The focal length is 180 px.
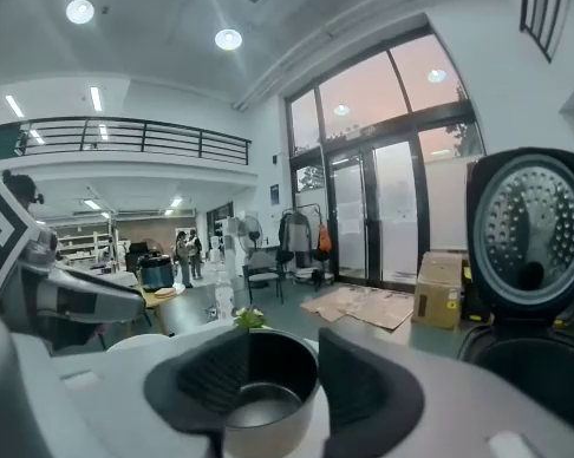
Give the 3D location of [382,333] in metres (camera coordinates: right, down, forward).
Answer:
(0.968, 1.038, 1.497)

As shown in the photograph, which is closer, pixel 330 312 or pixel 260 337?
pixel 260 337

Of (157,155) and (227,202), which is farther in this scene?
(227,202)

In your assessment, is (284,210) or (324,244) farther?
(284,210)

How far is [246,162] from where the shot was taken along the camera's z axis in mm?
4602

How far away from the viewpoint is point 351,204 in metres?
3.037

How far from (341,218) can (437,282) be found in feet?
6.379

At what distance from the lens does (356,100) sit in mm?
2791

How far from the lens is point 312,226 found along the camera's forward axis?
3517 millimetres

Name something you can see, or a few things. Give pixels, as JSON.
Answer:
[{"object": "pot", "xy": [265, 414]}]

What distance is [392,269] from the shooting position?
2.545 meters

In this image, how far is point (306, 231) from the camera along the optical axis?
137.16 inches

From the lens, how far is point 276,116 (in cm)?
386.3

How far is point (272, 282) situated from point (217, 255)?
8.551ft

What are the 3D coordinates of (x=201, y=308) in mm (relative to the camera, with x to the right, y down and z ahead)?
(-1287, 1184, 2349)

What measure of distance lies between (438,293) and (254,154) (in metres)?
4.707

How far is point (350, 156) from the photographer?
2.989 m

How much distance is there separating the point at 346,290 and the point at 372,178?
6.217 ft
